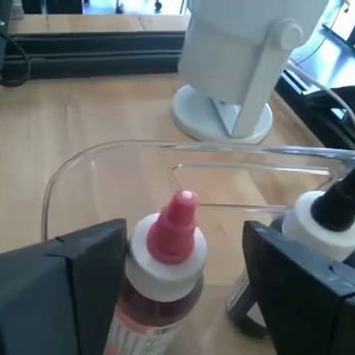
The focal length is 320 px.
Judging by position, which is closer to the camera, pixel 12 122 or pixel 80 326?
pixel 80 326

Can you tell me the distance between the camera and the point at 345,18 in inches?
115.29

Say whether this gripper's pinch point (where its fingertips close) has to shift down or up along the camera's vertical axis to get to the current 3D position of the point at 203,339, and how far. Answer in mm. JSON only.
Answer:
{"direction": "down", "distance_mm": 73}

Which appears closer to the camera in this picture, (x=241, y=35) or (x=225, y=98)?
(x=241, y=35)

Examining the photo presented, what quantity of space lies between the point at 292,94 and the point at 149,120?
15.9 cm

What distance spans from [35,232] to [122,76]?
0.728 ft

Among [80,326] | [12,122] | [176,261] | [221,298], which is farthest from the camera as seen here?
[12,122]

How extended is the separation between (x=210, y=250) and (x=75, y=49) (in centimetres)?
28.5

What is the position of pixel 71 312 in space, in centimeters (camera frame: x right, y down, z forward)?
(-2.0, 2.5, 5.8)

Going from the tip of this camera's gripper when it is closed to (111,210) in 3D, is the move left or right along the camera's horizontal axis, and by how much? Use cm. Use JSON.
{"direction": "left", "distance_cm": 5.4}

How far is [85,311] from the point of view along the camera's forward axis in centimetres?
6.5

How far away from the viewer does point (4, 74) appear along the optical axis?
0.321 metres

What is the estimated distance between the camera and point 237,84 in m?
0.258

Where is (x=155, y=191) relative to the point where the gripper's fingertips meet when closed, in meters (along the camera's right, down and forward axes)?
(-0.022, -0.008, 0.144)

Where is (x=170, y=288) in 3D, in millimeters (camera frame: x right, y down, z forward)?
(-2, 34, 97)

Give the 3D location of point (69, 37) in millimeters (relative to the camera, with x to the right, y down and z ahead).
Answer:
(-131, -170, 379)

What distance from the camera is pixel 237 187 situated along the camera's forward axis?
270 mm

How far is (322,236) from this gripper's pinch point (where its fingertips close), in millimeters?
48

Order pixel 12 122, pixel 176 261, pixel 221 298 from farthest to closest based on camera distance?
pixel 12 122, pixel 221 298, pixel 176 261

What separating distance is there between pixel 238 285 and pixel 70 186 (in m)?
0.143

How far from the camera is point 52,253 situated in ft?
0.211

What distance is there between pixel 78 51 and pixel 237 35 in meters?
0.216

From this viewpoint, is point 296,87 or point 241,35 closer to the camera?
point 241,35

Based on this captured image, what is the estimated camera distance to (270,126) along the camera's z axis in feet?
1.061

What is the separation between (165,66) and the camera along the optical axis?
380mm

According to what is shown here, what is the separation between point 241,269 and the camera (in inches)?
8.56

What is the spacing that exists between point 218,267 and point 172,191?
0.071 meters
